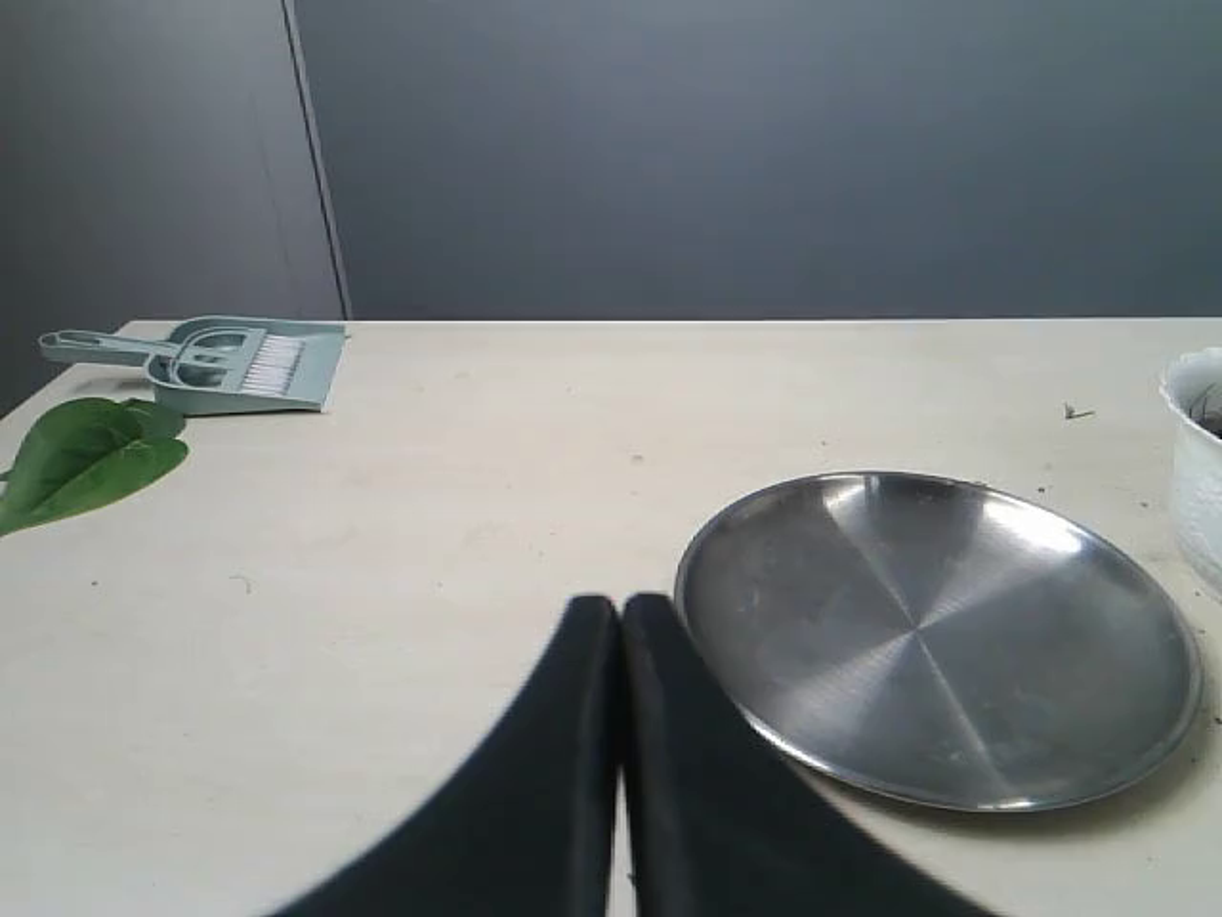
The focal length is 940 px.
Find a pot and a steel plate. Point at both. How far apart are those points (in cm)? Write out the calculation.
Pot: pixel (1200, 478), depth ≈ 39.1 cm
Steel plate: pixel (938, 640), depth ≈ 39.6 cm
Difference in the image plane ≈ 12.5 cm
Depth difference = 39.6 - 39.1 = 0.5 cm
Total distance = √(difference in the image plane² + depth difference²) = √(12.5² + 0.5²) = 12.5 cm
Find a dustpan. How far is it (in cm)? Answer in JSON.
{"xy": [228, 363], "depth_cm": 62.3}
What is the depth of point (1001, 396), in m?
0.586
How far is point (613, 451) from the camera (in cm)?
54.1
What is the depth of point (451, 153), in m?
0.983
